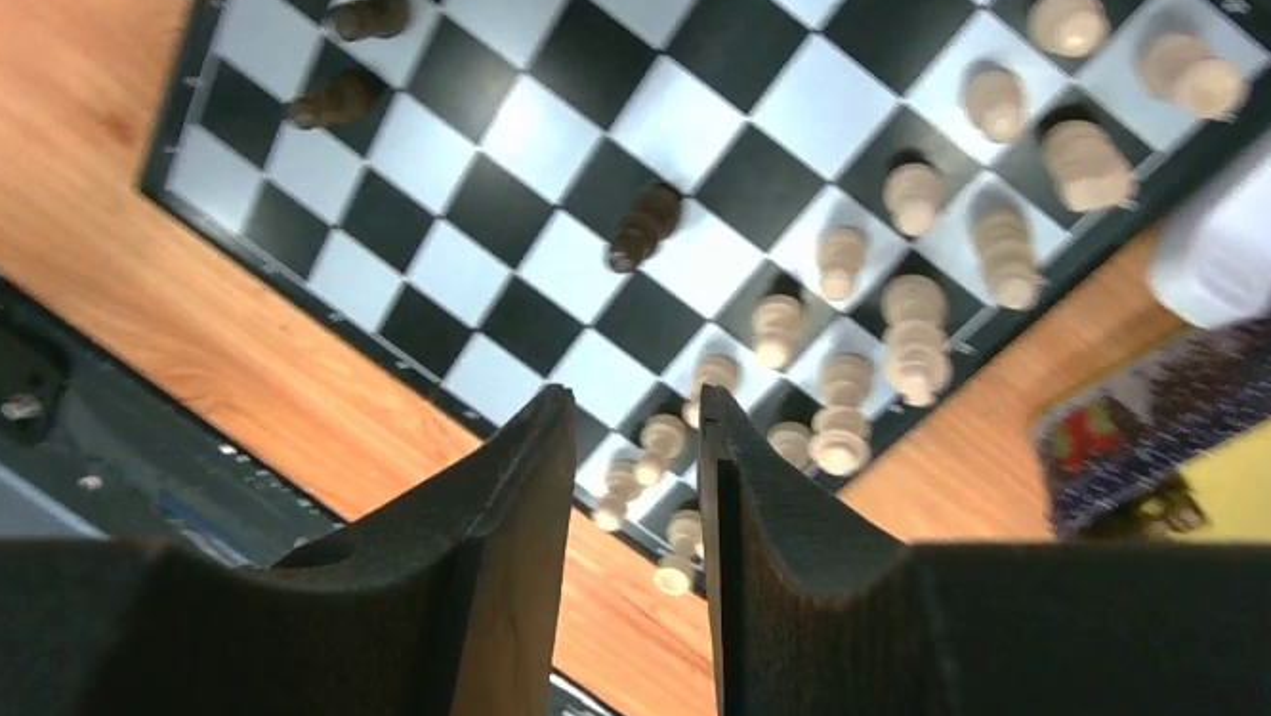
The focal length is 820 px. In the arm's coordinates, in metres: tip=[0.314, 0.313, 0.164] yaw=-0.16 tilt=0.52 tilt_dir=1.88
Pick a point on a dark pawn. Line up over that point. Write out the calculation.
Dark pawn: at (649, 220)
Going straight down, the gripper lands at: (747, 211)
Error right in the image ≈ -0.026 m
Error up in the image ≈ 0.001 m
Image right, in the arm's axes = (cos(yaw), sin(yaw)) = (cos(-0.16), sin(-0.16)) = (0.987, -0.159)
Image up, in the arm's axes = (-sin(yaw), cos(yaw)) = (0.159, 0.987)
Move = error right * image right + error up * image up = -0.026 * (0.987, -0.159) + 0.001 * (0.159, 0.987) = (-0.026, 0.005) m
Goal = tip + move = (0.314, 0.313) + (-0.026, 0.005) = (0.288, 0.318) m
Length of the move = sqrt((-0.026)^2 + 0.005^2) = 0.026 m
Lined up already (within 0.02 m)? 0.026 >= 0.02, so no
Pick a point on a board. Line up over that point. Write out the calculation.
Board: at (712, 18)
Going straight down, the gripper lands at: (747, 211)
Error right in the image ≈ -0.011 m
Error up in the image ≈ 0.058 m
Image right, in the arm's axes = (cos(yaw), sin(yaw)) = (cos(-0.16), sin(-0.16)) = (0.987, -0.159)
Image up, in the arm's axes = (-sin(yaw), cos(yaw)) = (0.159, 0.987)
Move = error right * image right + error up * image up = -0.011 * (0.987, -0.159) + 0.058 * (0.159, 0.987) = (-0.002, 0.059) m
Goal = tip + move = (0.314, 0.313) + (-0.002, 0.059) = (0.312, 0.372) m
Length of the move = sqrt((-0.002)^2 + 0.059^2) = 0.059 m
Lined up already (within 0.02 m)? 0.059 >= 0.02, so no
